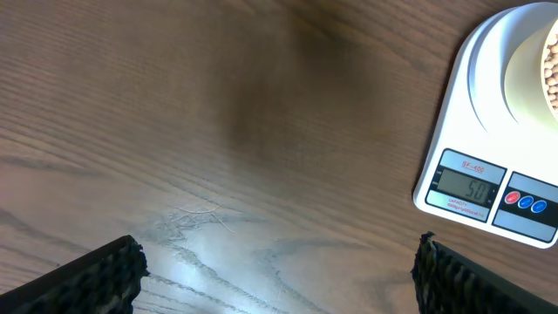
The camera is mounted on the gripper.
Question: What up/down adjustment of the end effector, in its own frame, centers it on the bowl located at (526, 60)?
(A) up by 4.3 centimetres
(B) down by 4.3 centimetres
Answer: (A)

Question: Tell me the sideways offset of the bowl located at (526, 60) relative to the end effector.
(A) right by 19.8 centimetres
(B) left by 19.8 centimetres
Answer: (A)

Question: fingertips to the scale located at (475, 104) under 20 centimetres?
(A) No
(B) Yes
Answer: (A)

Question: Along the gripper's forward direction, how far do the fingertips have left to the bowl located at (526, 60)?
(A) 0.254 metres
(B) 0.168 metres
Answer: (B)

